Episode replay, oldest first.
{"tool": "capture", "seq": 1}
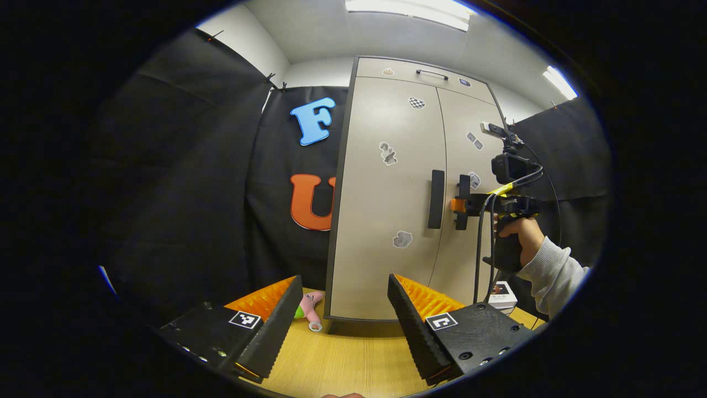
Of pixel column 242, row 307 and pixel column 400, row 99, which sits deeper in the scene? Pixel column 400, row 99 is the farther one.
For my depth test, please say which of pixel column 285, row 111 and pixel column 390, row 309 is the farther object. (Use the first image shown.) I think pixel column 285, row 111.
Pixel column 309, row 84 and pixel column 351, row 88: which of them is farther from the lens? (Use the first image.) That's pixel column 309, row 84.
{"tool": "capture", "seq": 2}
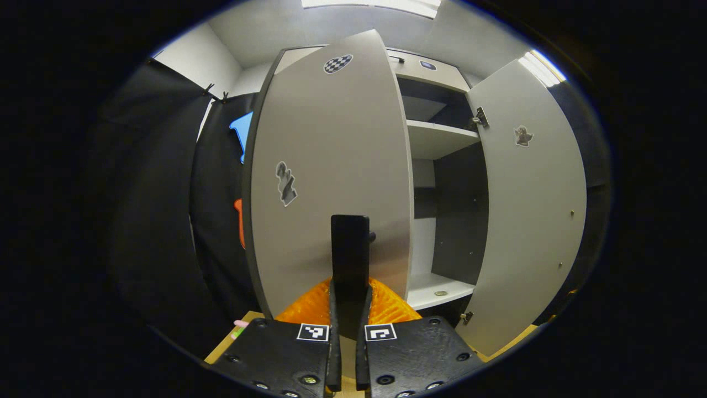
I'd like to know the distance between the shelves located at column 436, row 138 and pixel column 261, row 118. Around 34.9 cm.
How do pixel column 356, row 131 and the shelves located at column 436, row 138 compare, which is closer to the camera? Pixel column 356, row 131 is in front.
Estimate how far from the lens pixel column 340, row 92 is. Roughly 16.1 cm from the viewpoint.
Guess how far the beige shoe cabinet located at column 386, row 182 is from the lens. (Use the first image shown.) The beige shoe cabinet located at column 386, row 182 sits about 37.2 cm away.
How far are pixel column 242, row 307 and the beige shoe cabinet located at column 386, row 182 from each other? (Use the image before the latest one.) That's roughly 35.1 cm.
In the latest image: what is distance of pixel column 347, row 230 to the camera It's 10.4 cm away.
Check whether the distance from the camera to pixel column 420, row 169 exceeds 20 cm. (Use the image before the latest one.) yes
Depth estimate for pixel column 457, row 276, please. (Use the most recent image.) Somewhere near 39.6 cm.
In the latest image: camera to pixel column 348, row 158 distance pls Looks like 15.4 cm.
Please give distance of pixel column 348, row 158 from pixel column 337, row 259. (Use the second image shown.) Roughly 9.8 cm in a straight line.
